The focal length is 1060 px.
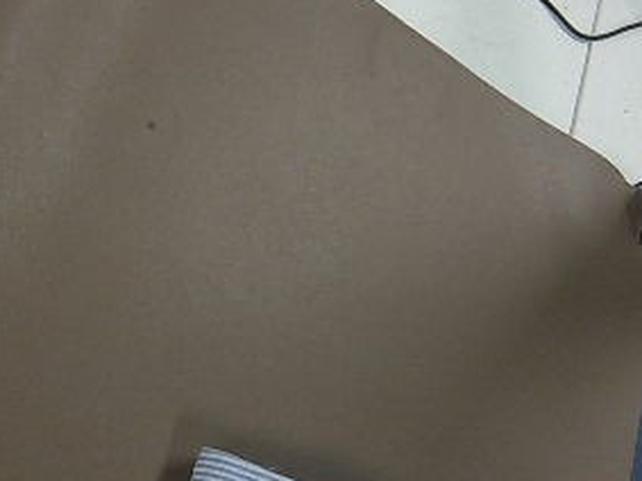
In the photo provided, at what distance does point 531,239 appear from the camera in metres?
0.50

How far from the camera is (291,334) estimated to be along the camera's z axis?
40.9cm

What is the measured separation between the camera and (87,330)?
360 mm

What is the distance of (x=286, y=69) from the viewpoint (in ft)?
1.44

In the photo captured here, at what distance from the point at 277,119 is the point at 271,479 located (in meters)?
0.14

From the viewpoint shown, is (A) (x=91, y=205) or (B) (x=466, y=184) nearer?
(A) (x=91, y=205)

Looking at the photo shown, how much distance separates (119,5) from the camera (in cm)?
39.9

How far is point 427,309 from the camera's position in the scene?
451 millimetres

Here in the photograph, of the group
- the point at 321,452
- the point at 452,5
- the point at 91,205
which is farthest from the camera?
the point at 452,5

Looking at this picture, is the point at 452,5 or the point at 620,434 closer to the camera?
the point at 620,434

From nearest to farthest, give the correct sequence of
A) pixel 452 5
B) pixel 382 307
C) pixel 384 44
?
pixel 382 307, pixel 384 44, pixel 452 5

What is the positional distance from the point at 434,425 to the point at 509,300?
0.243ft

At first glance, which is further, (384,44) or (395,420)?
(384,44)

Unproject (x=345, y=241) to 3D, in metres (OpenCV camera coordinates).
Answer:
(0.010, 0.000, 0.435)

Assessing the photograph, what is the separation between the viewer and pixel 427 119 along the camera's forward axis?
0.48m

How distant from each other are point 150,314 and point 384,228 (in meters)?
0.12

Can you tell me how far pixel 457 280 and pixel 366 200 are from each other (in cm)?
5.5

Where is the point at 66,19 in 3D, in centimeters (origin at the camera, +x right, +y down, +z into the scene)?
(-9.4, -8.2, 38.4)

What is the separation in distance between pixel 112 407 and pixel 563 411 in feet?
0.72

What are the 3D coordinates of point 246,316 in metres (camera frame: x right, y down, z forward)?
(-0.028, 0.029, 0.398)

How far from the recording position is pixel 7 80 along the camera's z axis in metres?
0.36

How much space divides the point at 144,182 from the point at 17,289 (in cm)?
6.5

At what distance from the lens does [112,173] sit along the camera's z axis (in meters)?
0.38
